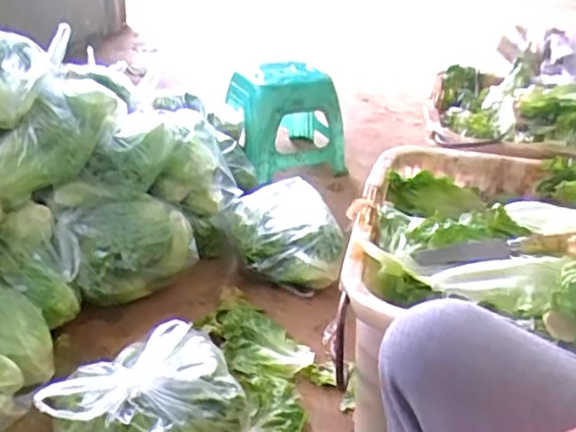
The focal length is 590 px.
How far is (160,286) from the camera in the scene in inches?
44.45

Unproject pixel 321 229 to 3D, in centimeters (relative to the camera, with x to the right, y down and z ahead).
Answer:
(6.5, 2.6, 114.1)

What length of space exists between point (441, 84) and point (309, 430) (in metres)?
0.869

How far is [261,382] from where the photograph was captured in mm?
945

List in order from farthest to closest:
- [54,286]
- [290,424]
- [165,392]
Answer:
[54,286], [290,424], [165,392]

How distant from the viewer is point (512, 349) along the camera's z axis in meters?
0.461

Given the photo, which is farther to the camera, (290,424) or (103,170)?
(103,170)

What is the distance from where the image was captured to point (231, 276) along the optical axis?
3.845ft

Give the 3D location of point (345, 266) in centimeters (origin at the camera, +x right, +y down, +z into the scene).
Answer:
(6.4, 5.6, 65.1)

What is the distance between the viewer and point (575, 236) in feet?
2.118

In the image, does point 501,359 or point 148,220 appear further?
point 148,220

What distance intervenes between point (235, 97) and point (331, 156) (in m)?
0.308

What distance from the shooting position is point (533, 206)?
2.432 ft

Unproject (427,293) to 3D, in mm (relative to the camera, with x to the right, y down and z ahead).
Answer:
(155, 87, 658)

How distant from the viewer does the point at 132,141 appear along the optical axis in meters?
1.132

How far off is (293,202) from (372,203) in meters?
0.461

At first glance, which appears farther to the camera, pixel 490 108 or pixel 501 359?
pixel 490 108

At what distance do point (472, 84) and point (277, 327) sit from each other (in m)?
0.676

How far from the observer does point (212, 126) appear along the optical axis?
1476 mm

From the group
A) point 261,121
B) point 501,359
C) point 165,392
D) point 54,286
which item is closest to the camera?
point 501,359

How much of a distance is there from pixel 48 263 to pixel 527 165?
2.655 feet

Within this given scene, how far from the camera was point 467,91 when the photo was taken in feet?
4.161

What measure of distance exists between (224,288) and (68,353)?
30.2cm
